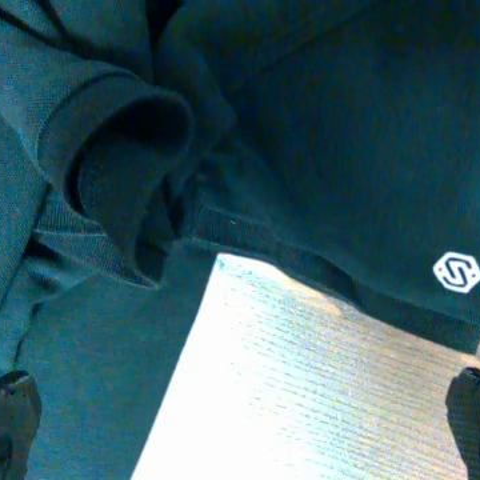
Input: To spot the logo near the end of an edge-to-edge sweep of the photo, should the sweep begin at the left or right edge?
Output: left
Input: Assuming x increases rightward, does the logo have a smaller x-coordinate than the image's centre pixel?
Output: no
